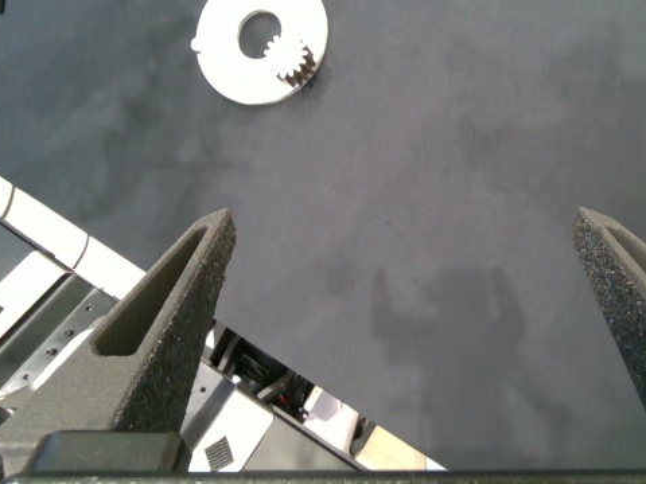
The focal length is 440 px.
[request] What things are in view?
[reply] A white disc with a hole, a small toothed gear, two gripper fingers, and some metal and electronic equipment around a dark surface.
[request] Please report the distance between the lens and the disc @ [228, 67].
[reply] 441 mm, roughly.
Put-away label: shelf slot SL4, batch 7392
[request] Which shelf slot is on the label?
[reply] Slot SL4
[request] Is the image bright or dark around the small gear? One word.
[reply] Bright
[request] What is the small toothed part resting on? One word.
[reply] Disc
[request] I'd like the distance from the camera to point [516, 206].
[reply] Looks like 363 mm.
